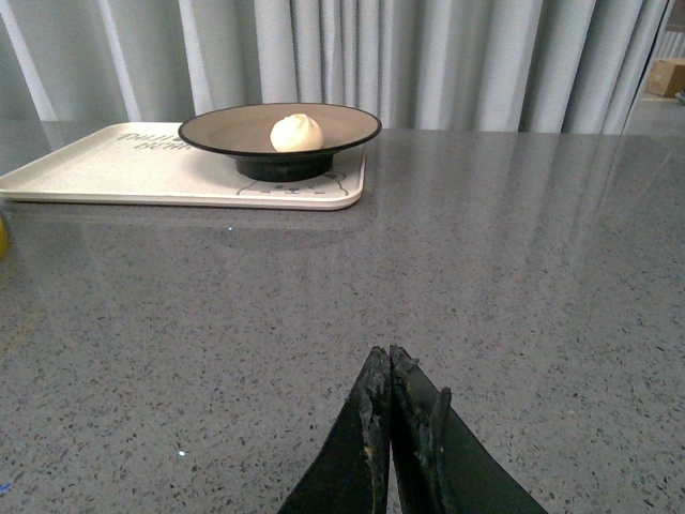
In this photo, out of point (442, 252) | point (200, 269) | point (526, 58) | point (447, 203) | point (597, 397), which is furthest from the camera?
point (526, 58)

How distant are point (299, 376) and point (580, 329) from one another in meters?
0.175

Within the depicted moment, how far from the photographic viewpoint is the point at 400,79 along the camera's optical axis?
0.638m

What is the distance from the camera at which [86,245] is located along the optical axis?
34.6 cm

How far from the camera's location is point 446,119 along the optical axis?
673 millimetres

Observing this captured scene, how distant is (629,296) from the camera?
292 mm

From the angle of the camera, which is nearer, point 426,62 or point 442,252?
point 442,252

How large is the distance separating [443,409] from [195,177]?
0.447m

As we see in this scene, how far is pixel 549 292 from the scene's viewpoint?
11.55 inches

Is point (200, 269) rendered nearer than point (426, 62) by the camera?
Yes

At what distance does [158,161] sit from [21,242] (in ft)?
0.670

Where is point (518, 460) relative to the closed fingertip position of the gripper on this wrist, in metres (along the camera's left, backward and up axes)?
(-0.069, -0.084, -0.064)

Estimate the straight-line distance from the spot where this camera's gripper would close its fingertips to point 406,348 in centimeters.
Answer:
15.0

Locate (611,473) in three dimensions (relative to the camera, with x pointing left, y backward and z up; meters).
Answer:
(-0.115, -0.180, -0.090)

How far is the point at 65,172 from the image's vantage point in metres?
0.480

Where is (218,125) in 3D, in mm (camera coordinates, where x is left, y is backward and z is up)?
(147, -503, 161)

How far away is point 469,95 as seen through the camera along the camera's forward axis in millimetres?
669

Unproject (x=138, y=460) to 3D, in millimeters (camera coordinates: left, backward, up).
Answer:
(88, -183, -86)

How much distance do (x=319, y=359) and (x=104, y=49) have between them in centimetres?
68.7

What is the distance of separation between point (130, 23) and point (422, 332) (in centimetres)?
64.7

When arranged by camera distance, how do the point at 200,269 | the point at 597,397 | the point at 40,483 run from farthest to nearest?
the point at 200,269
the point at 597,397
the point at 40,483

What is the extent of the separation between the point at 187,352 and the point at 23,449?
0.269 feet

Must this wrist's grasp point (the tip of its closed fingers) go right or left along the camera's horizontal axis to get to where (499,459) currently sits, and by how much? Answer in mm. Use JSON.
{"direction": "right", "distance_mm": 60}

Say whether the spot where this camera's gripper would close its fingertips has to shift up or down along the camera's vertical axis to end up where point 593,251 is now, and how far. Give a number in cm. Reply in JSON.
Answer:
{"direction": "up", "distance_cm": 3.1}

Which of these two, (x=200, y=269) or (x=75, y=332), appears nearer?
(x=75, y=332)

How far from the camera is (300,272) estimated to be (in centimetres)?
31.2

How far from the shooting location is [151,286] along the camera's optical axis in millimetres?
296
